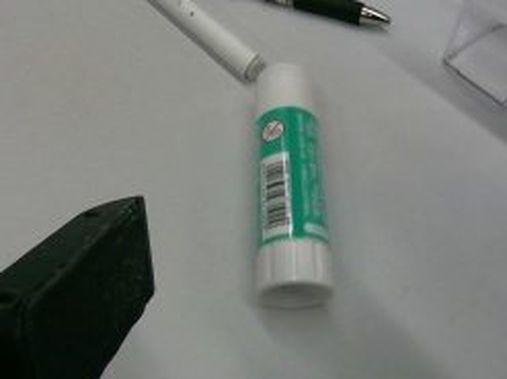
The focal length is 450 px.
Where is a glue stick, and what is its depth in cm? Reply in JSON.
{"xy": [294, 259], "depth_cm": 13.9}
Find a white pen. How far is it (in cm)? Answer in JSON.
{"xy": [216, 37], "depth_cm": 21.7}
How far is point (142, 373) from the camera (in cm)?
13.9
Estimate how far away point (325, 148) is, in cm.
19.6
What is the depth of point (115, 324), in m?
0.078
